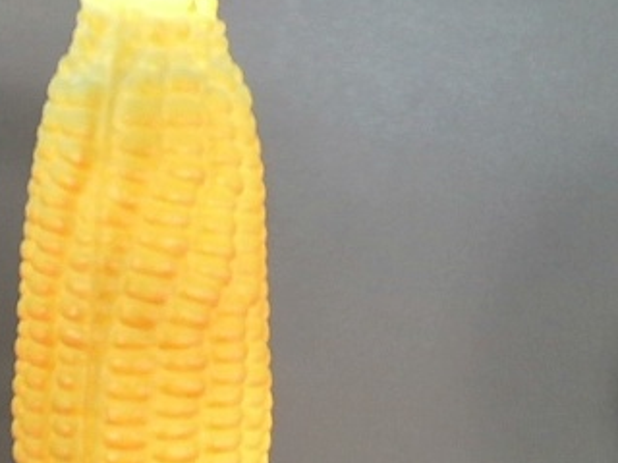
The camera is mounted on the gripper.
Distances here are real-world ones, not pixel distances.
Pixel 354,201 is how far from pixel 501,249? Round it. 8 cm.
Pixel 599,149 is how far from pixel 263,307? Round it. 30 cm.
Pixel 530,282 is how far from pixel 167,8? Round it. 31 cm.
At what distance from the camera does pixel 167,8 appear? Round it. 12 cm.
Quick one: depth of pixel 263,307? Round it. 12 cm.
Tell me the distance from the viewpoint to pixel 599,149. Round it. 38 cm.
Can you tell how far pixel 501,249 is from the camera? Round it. 38 cm.
